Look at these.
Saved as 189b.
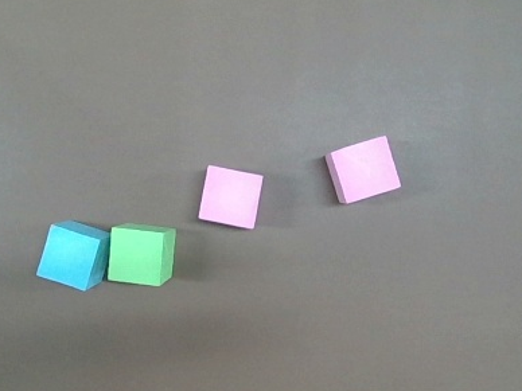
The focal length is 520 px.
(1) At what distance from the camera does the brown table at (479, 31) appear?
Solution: about 0.619m
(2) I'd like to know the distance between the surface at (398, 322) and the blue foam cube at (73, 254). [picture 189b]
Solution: about 0.392m
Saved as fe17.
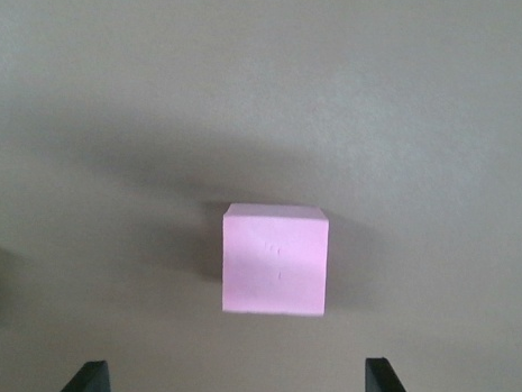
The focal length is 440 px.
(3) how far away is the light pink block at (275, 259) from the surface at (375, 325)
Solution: about 0.116m
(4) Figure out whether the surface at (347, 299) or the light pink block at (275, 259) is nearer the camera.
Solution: the light pink block at (275, 259)
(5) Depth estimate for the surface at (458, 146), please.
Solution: about 0.308m
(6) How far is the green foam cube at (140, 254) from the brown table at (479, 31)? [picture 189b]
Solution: about 0.468m
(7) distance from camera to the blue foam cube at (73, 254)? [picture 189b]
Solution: about 0.576m
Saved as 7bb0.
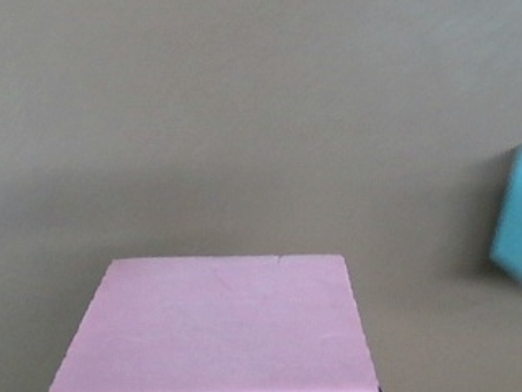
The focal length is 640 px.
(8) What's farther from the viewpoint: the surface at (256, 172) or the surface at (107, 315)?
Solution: the surface at (256, 172)
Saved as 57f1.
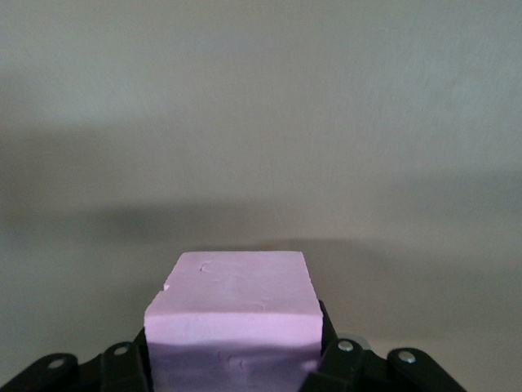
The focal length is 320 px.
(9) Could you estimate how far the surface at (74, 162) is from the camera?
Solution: about 0.226m
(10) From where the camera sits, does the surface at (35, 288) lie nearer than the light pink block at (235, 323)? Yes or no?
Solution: no
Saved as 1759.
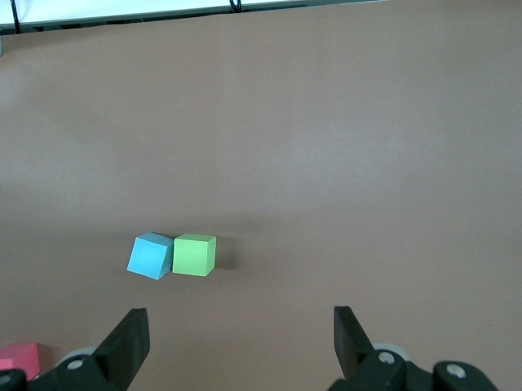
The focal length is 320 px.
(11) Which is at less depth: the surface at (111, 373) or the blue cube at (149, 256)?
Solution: the surface at (111, 373)
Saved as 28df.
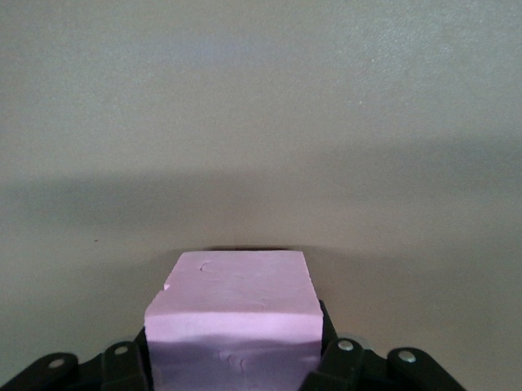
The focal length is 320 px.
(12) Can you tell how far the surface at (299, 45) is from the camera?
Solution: about 0.154m
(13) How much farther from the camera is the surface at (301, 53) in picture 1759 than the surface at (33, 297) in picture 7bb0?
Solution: 0.214m
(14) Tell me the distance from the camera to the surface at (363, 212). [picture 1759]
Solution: about 0.578m
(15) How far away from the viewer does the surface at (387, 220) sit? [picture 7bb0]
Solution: about 0.342m
